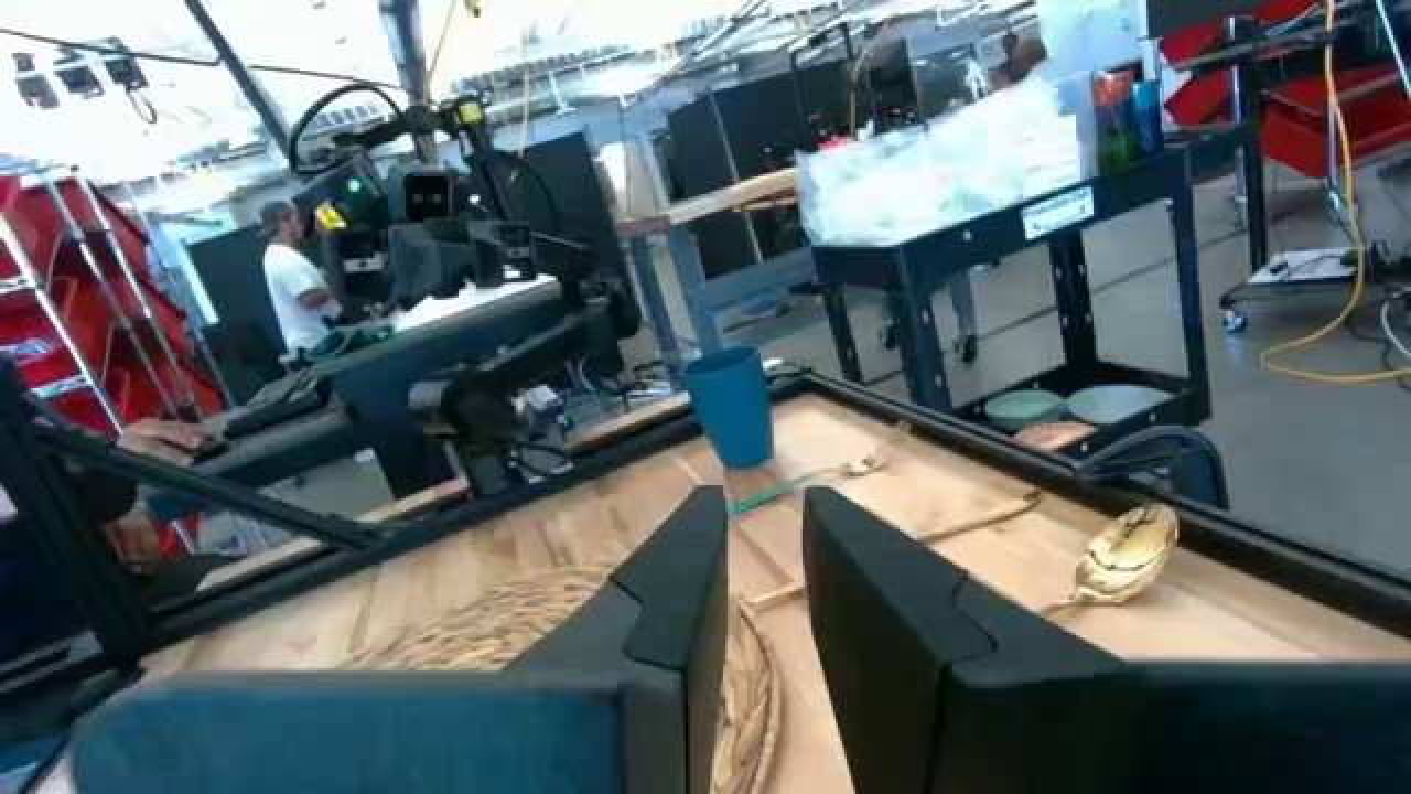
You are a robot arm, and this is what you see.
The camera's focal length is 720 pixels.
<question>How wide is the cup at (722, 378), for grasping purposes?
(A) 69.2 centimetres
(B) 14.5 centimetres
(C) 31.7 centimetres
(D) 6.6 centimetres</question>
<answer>D</answer>
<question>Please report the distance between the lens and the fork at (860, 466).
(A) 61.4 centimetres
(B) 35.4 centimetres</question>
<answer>A</answer>
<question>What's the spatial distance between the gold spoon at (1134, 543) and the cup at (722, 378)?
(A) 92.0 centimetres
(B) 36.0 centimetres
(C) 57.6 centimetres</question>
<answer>B</answer>
